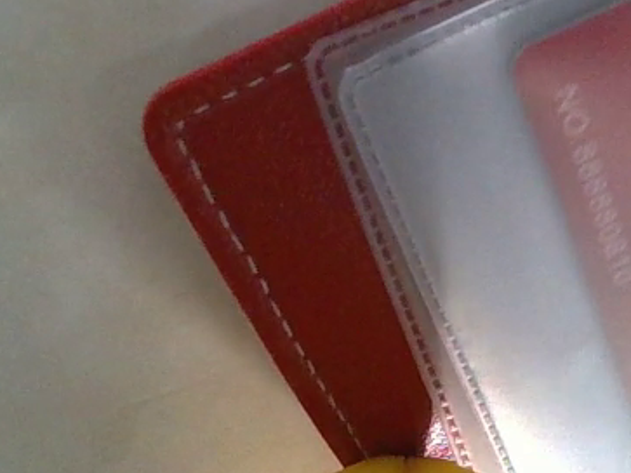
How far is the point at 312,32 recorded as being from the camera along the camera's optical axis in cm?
7.1

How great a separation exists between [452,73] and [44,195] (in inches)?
1.75

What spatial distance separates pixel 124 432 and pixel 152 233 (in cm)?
2.6

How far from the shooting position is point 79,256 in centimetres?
7.8

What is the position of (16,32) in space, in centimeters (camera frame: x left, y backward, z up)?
(2.8, -6.9, 2.0)

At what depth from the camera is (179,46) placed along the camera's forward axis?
0.235 ft

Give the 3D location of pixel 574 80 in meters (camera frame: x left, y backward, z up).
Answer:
(-0.028, -0.071, 0.017)

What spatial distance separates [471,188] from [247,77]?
0.027m

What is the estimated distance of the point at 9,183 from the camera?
0.074 meters

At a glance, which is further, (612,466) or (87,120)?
(612,466)

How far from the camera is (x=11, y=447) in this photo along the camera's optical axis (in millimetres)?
84

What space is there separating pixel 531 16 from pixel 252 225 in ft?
0.122

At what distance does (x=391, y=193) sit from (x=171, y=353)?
32mm

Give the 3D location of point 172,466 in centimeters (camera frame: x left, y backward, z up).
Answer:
(1.8, -8.9, -2.9)

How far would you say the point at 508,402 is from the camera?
8.7 centimetres

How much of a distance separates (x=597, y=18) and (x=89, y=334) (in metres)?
0.066

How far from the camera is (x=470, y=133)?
2.87 inches

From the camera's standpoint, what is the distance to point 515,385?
8.6 centimetres

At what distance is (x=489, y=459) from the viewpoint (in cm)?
9.1
